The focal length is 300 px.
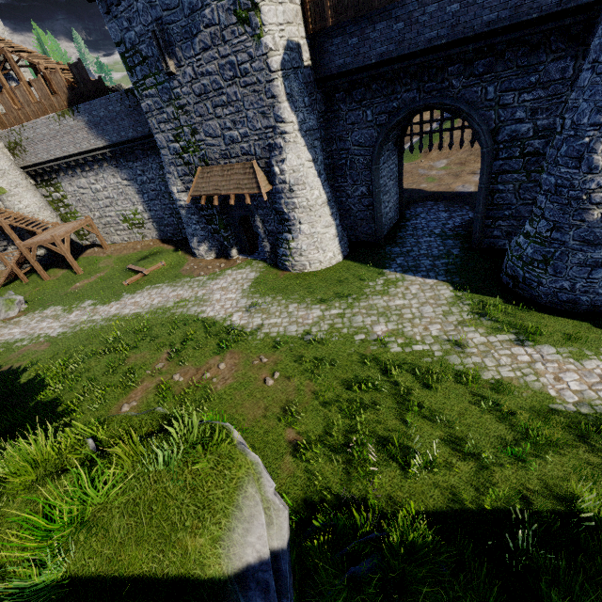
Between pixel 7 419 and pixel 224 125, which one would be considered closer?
pixel 7 419

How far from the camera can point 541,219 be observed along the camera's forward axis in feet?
33.4

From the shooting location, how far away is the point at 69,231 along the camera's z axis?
22.6 metres

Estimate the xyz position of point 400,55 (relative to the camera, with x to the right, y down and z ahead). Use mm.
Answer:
(3936, -9718, 11938)

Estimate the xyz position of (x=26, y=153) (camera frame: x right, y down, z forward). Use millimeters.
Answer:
(-21692, -11646, 23812)

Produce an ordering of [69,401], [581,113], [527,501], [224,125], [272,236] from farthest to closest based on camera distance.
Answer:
[272,236], [224,125], [69,401], [581,113], [527,501]

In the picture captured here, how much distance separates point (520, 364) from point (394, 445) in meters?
4.76

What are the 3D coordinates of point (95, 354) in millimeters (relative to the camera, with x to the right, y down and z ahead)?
(-9837, 2544, 14406)

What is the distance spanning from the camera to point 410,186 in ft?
81.8

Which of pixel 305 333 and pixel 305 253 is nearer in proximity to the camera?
pixel 305 333

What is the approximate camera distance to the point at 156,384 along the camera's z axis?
38.7ft

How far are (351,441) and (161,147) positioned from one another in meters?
19.1

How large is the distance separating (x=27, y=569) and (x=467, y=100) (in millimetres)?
17502

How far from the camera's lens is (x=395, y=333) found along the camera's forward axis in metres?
11.3

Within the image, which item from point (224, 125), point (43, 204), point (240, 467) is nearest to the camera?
point (240, 467)

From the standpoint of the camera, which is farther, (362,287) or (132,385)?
(362,287)

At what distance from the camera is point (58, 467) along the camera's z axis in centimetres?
518

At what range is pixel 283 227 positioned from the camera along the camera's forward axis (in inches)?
639

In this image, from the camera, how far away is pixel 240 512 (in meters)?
4.49

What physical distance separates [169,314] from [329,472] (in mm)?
11881

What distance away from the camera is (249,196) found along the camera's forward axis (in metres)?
15.6

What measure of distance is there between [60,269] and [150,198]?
9817mm

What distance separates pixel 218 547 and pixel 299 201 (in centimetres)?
1356
